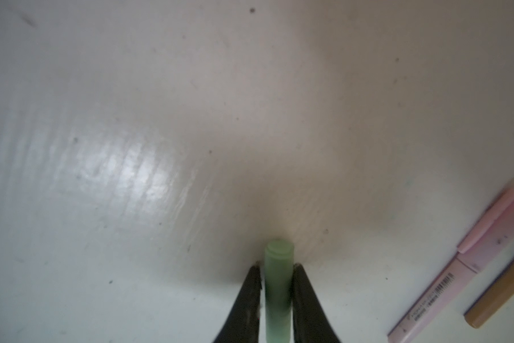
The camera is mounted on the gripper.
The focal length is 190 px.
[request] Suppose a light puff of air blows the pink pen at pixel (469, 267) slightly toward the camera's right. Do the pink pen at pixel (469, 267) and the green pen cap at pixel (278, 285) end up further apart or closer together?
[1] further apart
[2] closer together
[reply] 1
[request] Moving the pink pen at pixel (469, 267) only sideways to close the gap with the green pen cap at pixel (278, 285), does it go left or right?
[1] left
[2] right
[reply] 1
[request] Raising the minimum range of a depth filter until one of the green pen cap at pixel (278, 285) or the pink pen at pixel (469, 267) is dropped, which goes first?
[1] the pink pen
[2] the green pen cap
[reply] 2
